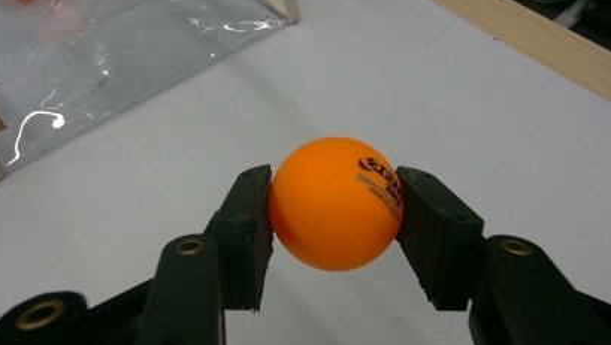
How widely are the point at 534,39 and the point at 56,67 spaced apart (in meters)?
0.41

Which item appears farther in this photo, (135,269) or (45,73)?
(45,73)

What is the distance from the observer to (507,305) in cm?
5.6

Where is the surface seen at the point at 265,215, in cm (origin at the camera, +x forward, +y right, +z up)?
(8.5, -1.0, -1.1)

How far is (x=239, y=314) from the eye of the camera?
6.58 inches

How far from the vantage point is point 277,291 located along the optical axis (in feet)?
0.57

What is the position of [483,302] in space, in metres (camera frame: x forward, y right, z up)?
(0.068, 0.038, -0.027)

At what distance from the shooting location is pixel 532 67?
0.837 feet

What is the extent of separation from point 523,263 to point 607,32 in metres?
1.69

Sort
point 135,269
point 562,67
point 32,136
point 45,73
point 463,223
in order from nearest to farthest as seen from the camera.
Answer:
point 463,223
point 135,269
point 32,136
point 45,73
point 562,67

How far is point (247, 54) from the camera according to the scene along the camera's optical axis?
0.848 feet

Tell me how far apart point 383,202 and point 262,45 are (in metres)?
0.22

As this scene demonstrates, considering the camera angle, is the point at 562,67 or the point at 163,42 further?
the point at 562,67

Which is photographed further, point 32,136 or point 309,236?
point 32,136

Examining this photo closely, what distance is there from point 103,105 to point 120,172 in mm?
60

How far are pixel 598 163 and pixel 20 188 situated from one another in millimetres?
372

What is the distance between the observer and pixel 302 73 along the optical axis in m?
0.25

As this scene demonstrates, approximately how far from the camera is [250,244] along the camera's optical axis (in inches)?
2.79

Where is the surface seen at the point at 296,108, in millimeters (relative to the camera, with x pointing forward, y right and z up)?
(233, -6, 46)

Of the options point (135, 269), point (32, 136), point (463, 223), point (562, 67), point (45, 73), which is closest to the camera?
point (463, 223)

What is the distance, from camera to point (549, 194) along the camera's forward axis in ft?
0.67

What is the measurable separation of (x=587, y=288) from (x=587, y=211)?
4.9cm

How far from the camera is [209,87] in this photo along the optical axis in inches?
9.49
